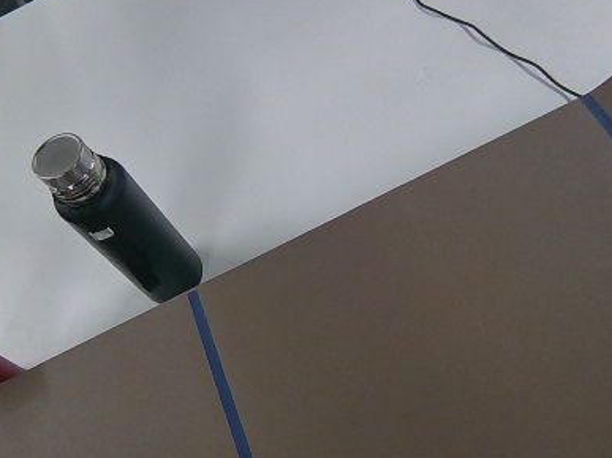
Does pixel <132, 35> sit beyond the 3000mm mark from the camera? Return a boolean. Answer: False
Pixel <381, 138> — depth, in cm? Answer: 83.6cm
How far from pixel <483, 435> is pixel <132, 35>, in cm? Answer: 76.7cm
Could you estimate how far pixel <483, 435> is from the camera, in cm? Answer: 53.7cm
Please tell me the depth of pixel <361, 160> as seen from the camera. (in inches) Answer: 32.6in
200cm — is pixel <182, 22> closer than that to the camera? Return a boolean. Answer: True
